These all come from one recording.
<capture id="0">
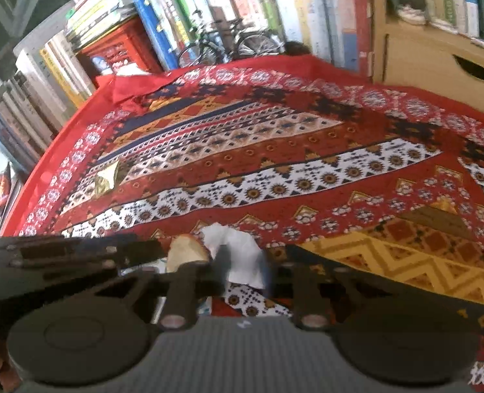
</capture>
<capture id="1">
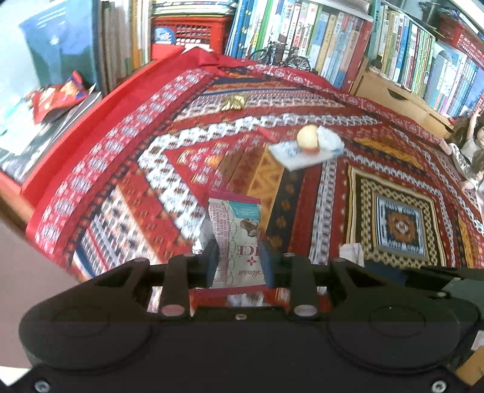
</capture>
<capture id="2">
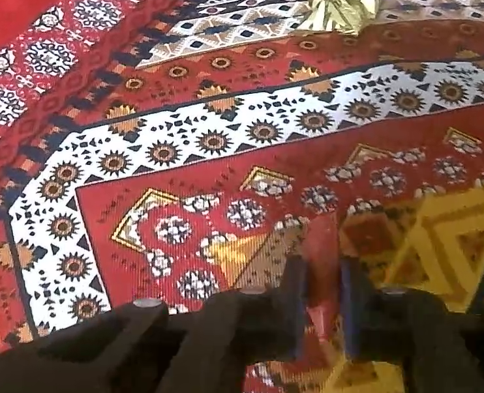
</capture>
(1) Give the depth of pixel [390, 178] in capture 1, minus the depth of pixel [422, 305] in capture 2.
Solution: 266 millimeters.
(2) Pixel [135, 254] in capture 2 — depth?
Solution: About 210 millimeters.
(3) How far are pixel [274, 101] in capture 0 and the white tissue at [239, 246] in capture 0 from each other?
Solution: About 203 millimeters.
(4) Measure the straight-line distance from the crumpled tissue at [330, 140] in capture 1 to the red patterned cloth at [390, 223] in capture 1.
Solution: About 172 millimeters.
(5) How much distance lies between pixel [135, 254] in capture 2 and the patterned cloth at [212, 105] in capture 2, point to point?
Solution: About 82 millimeters.
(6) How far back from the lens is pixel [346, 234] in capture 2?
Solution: About 205 millimeters.
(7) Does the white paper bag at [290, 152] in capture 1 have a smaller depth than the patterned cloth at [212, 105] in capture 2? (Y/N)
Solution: N.
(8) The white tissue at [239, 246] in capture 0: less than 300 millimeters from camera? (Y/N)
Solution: Y.
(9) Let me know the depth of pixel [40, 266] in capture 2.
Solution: About 211 millimeters.
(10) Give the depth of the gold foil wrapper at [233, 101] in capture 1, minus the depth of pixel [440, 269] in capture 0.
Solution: 260 millimeters.
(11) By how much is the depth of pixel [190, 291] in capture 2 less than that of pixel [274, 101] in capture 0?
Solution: 80 millimeters.
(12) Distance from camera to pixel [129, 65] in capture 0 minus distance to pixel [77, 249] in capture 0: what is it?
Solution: About 242 millimeters.
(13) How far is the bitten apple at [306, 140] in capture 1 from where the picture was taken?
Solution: About 354 millimeters.
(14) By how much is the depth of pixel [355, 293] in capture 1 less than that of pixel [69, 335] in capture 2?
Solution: 24 millimeters.
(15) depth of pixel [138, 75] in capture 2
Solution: About 255 millimeters.
